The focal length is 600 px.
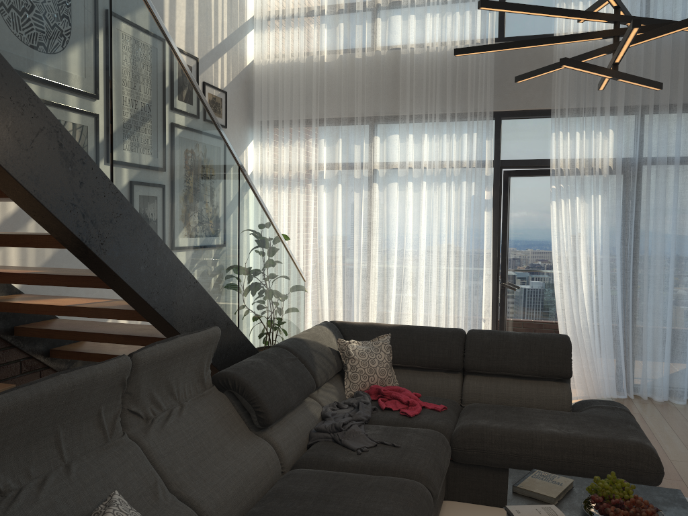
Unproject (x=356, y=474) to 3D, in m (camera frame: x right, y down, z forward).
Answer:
(0.05, 0.90, 2.47)

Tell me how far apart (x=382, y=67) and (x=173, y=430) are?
13.7 feet

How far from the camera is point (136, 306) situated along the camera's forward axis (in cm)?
244

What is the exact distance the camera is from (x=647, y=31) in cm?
203

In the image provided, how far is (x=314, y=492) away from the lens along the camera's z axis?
7.57 feet

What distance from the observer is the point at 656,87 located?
2.30 metres

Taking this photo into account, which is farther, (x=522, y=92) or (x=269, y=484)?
(x=522, y=92)

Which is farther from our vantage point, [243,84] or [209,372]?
[243,84]

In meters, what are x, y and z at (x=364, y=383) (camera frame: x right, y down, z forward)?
(0.13, 0.77, 3.65)

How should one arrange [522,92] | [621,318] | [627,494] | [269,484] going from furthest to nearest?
1. [522,92]
2. [621,318]
3. [269,484]
4. [627,494]

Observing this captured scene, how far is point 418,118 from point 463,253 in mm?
1290

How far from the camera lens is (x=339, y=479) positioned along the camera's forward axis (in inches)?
95.5

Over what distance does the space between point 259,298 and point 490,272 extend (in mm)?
2517

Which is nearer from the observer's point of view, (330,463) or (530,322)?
(330,463)

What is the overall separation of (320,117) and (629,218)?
9.57 feet

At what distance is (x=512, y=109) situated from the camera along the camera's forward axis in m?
5.34

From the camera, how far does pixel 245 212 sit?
3.32m

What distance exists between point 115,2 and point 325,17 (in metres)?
3.65

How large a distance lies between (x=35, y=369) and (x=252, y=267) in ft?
4.52

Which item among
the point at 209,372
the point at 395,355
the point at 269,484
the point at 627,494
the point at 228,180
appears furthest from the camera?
the point at 395,355

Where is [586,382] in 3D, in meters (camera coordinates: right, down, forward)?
(1.97, 1.01, 4.83)

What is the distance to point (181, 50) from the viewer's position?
185 inches

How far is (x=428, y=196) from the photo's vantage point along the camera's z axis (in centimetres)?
544
